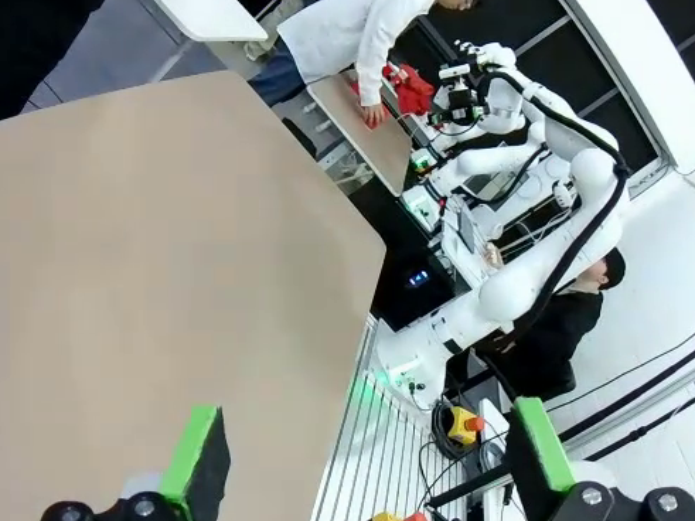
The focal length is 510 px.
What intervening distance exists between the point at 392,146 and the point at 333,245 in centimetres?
152.8

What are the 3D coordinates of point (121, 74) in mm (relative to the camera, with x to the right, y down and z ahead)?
(-1158, -947, 2330)

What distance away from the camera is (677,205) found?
3217 mm

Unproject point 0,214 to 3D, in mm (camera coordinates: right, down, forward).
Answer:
(-352, -48, 437)

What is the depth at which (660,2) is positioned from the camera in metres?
3.110

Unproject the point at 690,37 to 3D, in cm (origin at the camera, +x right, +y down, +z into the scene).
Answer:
(266.6, -178.3, 313.2)

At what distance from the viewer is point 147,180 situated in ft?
2.209

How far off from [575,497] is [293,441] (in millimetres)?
556

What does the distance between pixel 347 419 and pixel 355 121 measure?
1.517 meters

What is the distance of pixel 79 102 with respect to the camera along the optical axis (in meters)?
0.631

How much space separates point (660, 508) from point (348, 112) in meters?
2.168

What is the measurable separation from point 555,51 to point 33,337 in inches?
163.05

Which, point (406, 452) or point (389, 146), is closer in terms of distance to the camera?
point (406, 452)

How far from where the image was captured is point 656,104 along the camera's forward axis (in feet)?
11.039

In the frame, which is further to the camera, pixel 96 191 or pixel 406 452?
pixel 406 452

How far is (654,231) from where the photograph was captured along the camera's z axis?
3.229 metres

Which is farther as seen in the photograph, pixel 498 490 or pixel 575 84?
pixel 575 84

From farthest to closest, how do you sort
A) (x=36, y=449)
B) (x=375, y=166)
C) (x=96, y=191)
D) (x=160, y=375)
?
(x=375, y=166) → (x=96, y=191) → (x=160, y=375) → (x=36, y=449)

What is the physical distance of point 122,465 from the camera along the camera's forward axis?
1.327ft

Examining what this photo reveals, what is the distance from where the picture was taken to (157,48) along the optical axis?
2.782 metres

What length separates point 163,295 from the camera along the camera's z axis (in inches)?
22.66

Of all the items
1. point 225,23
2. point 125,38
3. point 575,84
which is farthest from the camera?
point 575,84

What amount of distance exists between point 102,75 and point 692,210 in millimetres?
3757
